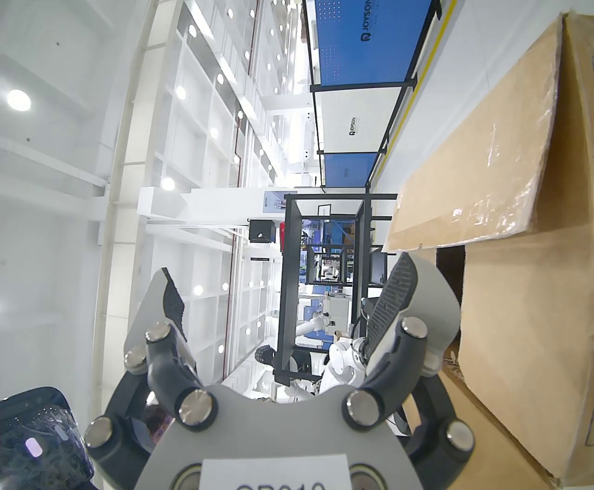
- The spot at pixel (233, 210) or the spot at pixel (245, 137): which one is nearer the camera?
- The spot at pixel (233, 210).
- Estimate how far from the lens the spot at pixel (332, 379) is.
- About 0.57 m.
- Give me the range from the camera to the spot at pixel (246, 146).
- About 6.08 m.
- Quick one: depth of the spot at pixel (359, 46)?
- About 1.88 m.
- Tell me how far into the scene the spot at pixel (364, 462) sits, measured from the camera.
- About 0.05 m.
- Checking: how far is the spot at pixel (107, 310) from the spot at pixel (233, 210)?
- About 2.61 m.
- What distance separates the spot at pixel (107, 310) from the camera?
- About 3.75 m.
